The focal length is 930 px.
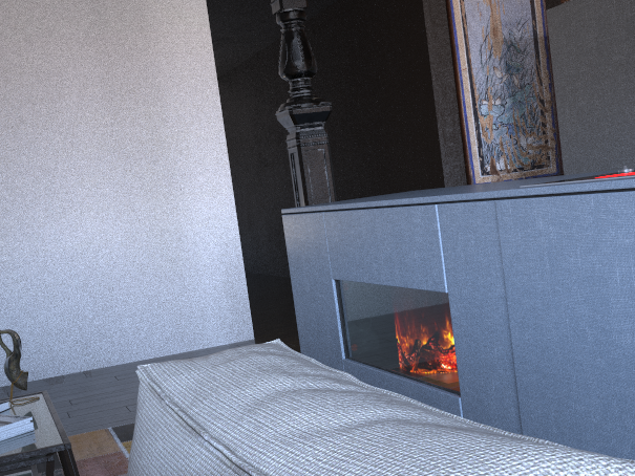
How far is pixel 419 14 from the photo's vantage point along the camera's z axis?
6.48m

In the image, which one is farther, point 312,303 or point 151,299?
point 151,299

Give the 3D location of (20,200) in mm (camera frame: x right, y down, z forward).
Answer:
(-1751, -218, 5509)

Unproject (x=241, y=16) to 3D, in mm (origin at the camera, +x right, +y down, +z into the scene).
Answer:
(-632, -1853, 7877)

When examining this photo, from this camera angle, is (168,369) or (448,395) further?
(448,395)

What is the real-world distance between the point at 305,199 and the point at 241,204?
7.37 m

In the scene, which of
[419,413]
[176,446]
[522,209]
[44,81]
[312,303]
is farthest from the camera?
[44,81]

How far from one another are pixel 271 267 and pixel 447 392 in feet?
26.2

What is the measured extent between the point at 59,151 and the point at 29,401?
3166mm

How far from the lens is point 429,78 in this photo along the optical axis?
21.2 feet

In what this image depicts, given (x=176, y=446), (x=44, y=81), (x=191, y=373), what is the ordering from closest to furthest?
1. (x=176, y=446)
2. (x=191, y=373)
3. (x=44, y=81)

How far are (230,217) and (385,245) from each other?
10.3 ft

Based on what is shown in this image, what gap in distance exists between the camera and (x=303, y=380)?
1.21 metres

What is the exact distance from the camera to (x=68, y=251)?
221 inches

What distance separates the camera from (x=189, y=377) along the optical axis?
1393 millimetres

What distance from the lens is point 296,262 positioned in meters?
3.75

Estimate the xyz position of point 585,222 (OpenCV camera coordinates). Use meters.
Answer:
(0.56, -0.03, 1.94)

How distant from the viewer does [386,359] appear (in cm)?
307

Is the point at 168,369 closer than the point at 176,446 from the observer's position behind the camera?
No

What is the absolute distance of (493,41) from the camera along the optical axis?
21.5ft

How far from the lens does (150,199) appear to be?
18.9 feet

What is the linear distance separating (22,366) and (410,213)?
3557mm

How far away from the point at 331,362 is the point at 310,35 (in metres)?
5.43
